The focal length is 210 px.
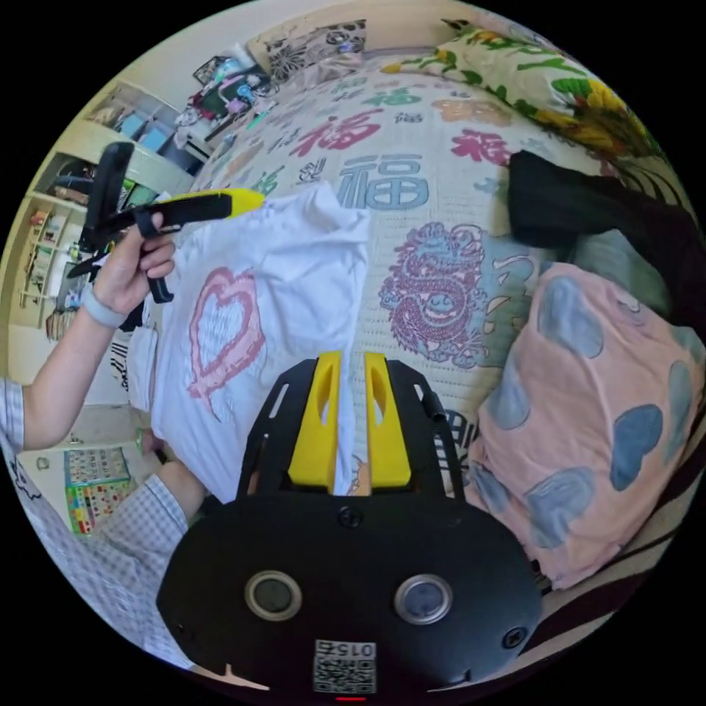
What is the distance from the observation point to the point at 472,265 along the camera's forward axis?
0.194 metres

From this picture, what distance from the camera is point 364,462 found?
0.222m

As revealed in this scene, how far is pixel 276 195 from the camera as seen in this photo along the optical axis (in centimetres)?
31.4

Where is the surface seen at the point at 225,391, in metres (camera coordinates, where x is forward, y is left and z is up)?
(0.313, 0.213, -0.056)

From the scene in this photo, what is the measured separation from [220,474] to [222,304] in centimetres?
32.4

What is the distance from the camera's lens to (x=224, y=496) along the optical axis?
31.7 cm

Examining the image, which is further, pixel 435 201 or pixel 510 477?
pixel 435 201

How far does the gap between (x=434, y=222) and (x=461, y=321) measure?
13.0 centimetres

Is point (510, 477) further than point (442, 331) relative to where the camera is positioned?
No

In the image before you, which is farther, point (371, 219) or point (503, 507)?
point (371, 219)

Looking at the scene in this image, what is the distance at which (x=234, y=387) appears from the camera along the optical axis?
1.000 feet

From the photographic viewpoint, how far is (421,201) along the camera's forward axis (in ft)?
0.710

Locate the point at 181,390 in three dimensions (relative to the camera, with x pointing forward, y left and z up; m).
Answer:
(0.390, 0.400, -0.076)

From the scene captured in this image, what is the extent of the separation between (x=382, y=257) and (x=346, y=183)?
6.48 inches

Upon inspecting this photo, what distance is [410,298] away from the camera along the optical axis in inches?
8.47

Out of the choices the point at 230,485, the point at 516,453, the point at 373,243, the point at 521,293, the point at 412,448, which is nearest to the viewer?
the point at 412,448

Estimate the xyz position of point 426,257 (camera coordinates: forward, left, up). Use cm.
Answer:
(21.2, -8.8, 11.6)

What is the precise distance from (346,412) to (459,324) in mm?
158

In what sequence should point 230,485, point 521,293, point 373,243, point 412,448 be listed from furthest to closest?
point 230,485, point 373,243, point 521,293, point 412,448

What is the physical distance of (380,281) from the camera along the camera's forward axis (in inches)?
9.01

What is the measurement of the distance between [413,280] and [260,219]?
0.317 metres

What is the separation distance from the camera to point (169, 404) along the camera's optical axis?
0.428 m

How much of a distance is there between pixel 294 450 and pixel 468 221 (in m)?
0.288
